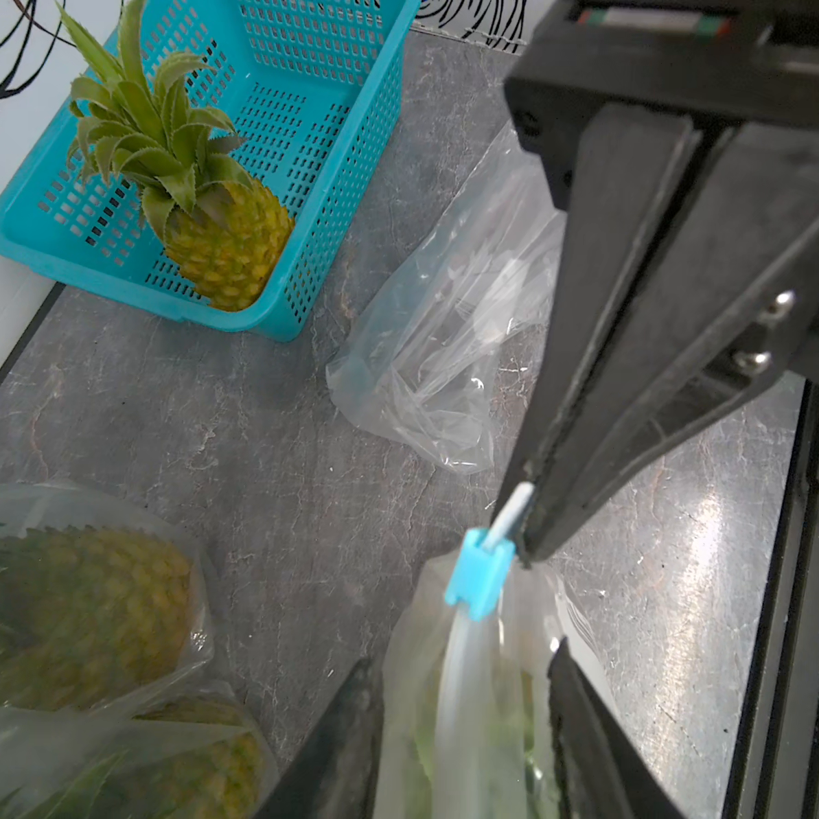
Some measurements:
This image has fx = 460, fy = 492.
### to reach the pineapple at pixel (222, 224) do the jaws go right?
No.

### How far is the bag at pixel (409, 375) from my fingertips?
Roughly 13.4 inches.

### Given the gripper's current pointing direction, how far ahead of the fingertips is the pineapple at pixel (222, 224)?
Roughly 11.0 inches.

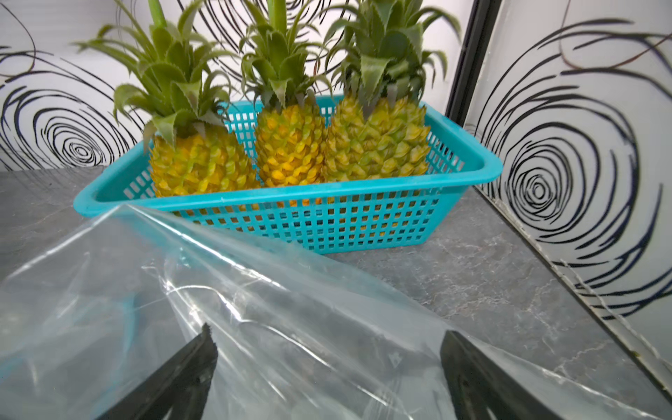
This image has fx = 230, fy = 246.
### to reach the pineapple at pixel (199, 162) do the jaws go right?
No.

### How far is the teal basket at pixel (374, 213) from my fingertips?
Roughly 5.4 inches.

### Given the gripper's current pointing direction, how far ahead of the fingertips is the pineapple at pixel (199, 162)?
Roughly 5.2 inches.

